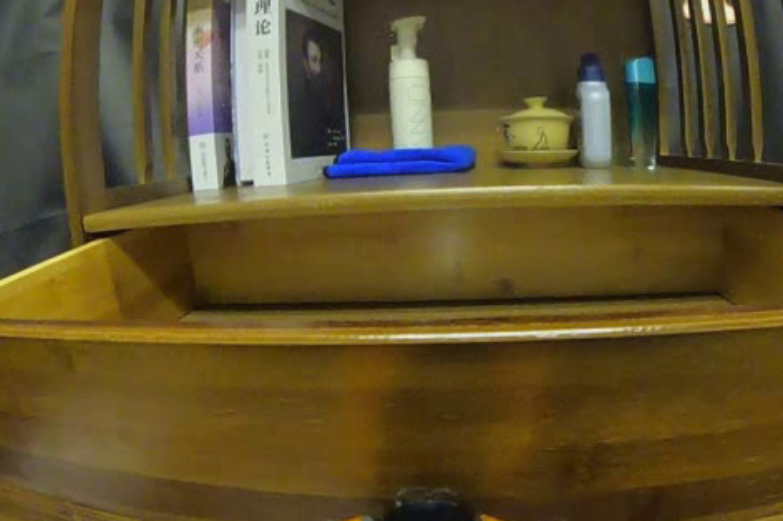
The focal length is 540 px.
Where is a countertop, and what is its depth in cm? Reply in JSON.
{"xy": [510, 193], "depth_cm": 32.3}
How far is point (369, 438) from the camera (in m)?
0.146
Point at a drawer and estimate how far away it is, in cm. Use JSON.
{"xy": [460, 412], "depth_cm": 14.2}
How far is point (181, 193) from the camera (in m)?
0.492
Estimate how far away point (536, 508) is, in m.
0.151
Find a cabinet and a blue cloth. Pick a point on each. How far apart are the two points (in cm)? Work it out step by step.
Cabinet: at (440, 12), depth ≈ 59.7 cm
Blue cloth: at (402, 161), depth ≈ 51.3 cm
Offset in the image plane ≈ 26.5 cm
Depth offset = 59.7 - 51.3 = 8.4 cm
Total distance = √(offset in the image plane² + depth offset²) = √(26.5² + 8.4²) = 27.8 cm
